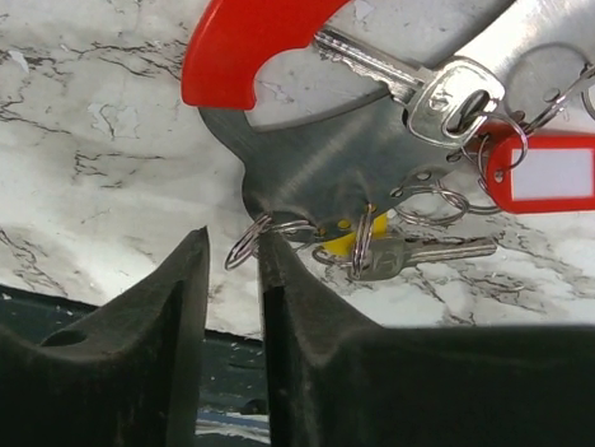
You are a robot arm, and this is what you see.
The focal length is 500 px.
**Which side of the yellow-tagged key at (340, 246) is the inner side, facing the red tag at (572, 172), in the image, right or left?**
right

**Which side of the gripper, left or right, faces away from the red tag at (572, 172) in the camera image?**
left

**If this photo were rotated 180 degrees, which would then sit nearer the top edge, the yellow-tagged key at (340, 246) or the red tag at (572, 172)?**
the yellow-tagged key

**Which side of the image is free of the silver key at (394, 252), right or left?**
left

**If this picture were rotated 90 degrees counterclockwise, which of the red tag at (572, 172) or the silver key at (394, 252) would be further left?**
the red tag

